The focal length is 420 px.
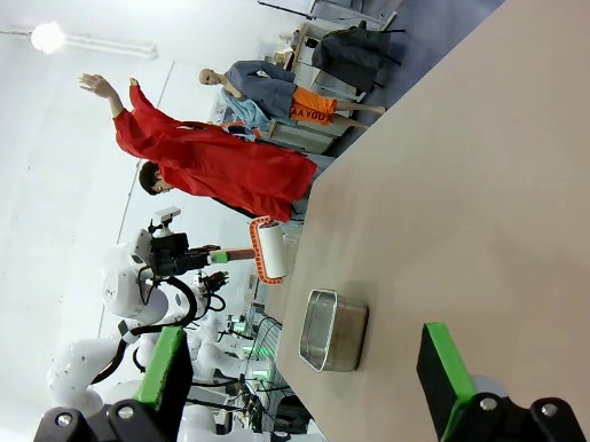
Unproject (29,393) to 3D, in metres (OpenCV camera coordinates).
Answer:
(-3.142, 1.998, 3.866)

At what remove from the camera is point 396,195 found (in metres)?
0.612

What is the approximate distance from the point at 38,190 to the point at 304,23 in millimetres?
3380

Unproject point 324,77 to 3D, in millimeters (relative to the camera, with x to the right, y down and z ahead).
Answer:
(270, -1342, 3710)

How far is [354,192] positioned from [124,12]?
4023 mm

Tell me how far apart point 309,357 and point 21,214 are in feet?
15.004

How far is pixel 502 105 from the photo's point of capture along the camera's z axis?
0.378 meters

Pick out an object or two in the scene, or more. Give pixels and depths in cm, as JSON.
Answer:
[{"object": "table", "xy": [517, 173], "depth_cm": 33.6}]

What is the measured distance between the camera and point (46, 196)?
411.4 cm

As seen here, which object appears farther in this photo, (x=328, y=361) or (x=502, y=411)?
(x=328, y=361)

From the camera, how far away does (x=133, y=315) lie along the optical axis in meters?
0.865

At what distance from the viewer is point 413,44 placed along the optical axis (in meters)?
2.881

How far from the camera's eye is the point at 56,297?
13.389 feet

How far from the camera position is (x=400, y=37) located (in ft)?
10.533

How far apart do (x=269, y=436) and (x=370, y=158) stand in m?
0.748

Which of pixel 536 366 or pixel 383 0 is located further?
pixel 383 0

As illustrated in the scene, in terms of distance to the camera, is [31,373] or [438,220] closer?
[438,220]

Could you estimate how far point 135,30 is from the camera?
12.982ft
